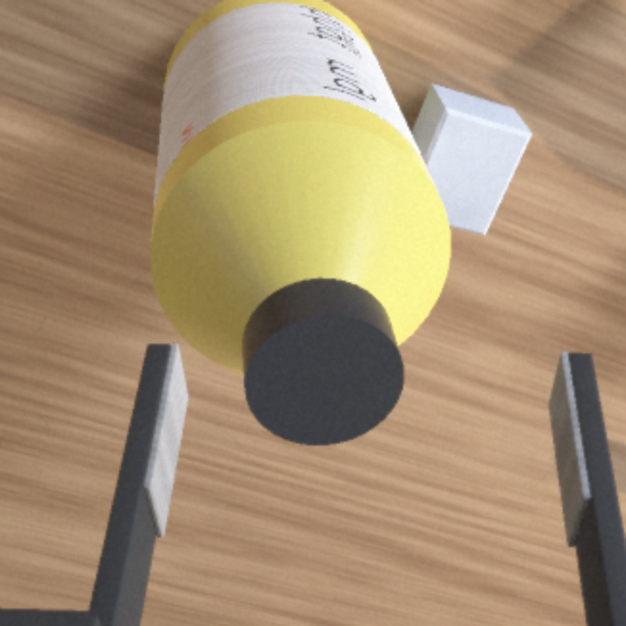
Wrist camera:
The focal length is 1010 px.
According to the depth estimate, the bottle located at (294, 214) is two hundred millimetres from the camera.
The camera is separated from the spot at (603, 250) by three hundred fifty-seven millimetres.
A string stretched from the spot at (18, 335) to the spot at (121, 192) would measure sixty-six millimetres.
